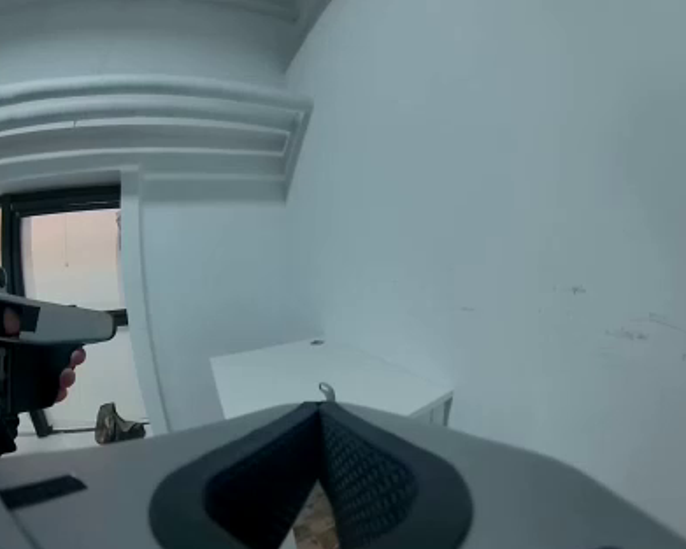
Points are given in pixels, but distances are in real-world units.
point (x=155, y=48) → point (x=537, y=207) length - 223 cm
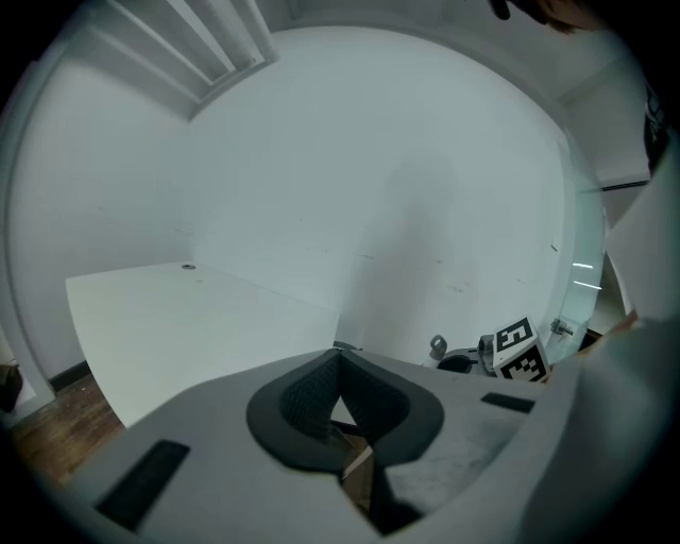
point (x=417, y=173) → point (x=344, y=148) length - 30 cm
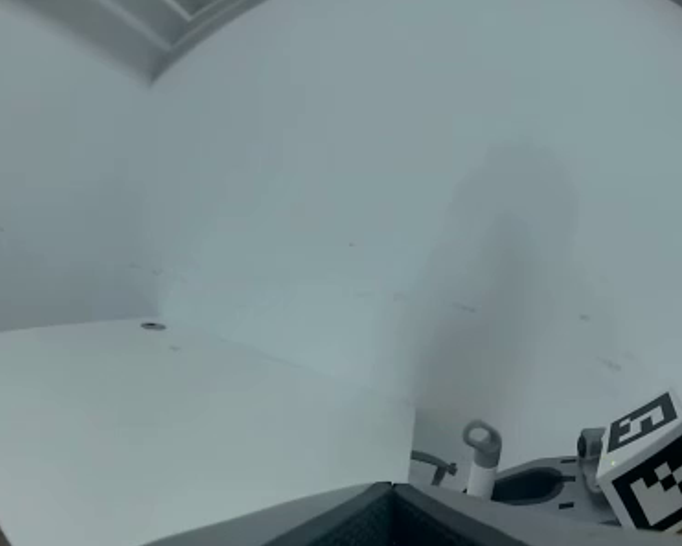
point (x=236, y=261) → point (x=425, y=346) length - 53 cm
